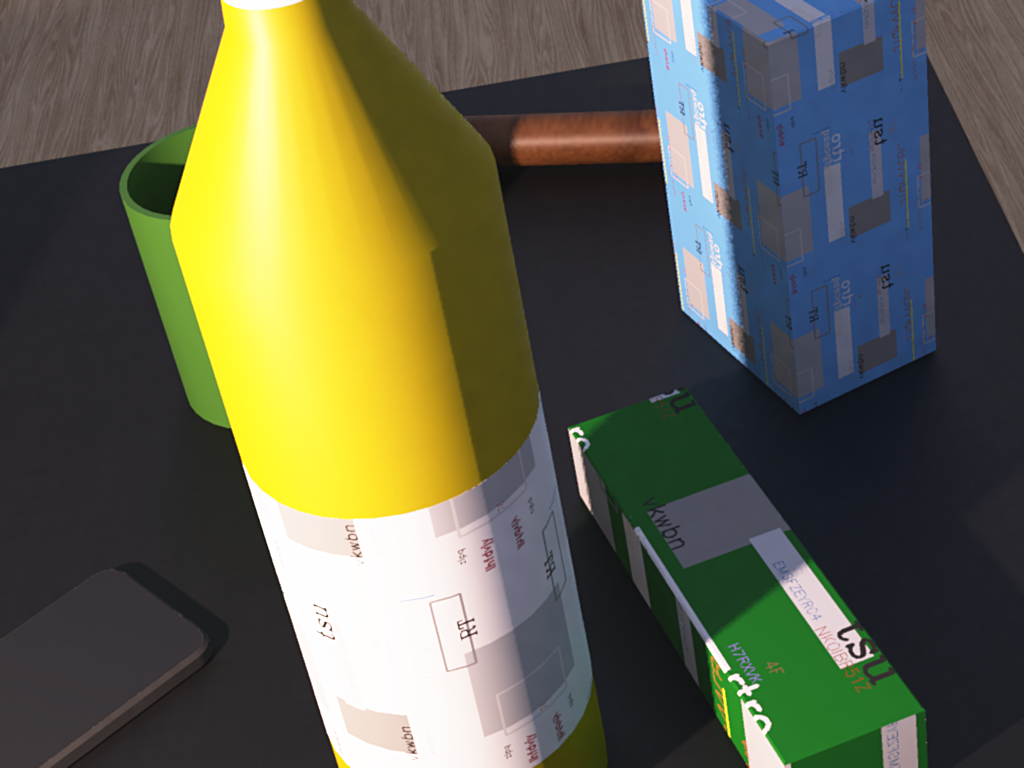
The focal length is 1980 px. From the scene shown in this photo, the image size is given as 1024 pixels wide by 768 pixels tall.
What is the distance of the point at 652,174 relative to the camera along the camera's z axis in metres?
0.942

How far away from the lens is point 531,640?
587 millimetres

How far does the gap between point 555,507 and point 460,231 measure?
11.5cm

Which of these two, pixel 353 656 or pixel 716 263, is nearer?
pixel 353 656

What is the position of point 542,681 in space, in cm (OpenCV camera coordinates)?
(0.9, 9.0, 59.9)

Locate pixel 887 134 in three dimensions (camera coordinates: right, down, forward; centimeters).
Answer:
(13.9, -9.2, 73.2)

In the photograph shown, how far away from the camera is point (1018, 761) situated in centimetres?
63.6

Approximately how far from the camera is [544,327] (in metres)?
0.860

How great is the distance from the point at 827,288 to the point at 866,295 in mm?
21

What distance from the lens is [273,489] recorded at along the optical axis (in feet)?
1.802

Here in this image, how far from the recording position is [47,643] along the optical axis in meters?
0.739

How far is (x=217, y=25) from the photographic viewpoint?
2.488m

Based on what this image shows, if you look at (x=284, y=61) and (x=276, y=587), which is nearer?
(x=284, y=61)

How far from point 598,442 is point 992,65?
4.958ft

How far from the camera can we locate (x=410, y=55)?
2.346 metres

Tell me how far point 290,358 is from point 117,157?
55.9 cm

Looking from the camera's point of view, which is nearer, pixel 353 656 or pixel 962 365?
pixel 353 656
